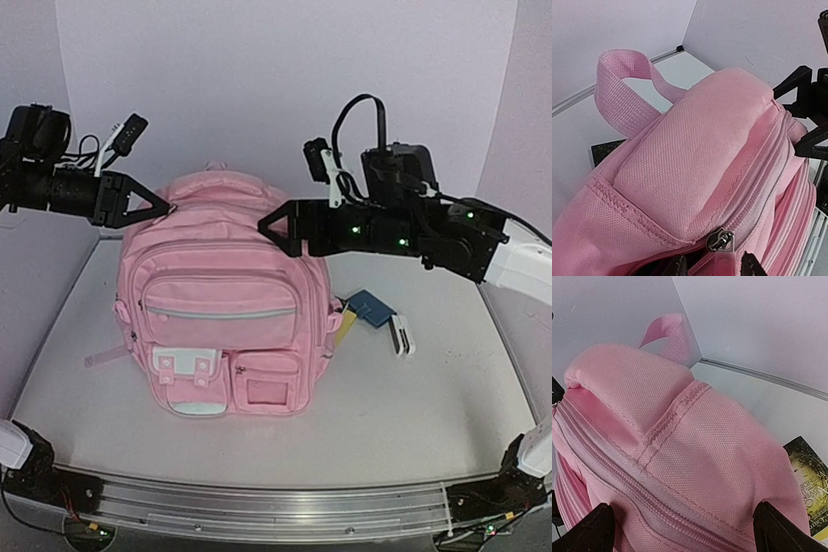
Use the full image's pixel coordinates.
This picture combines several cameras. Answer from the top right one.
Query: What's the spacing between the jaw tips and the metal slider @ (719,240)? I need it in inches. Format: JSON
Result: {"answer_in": 0.4}
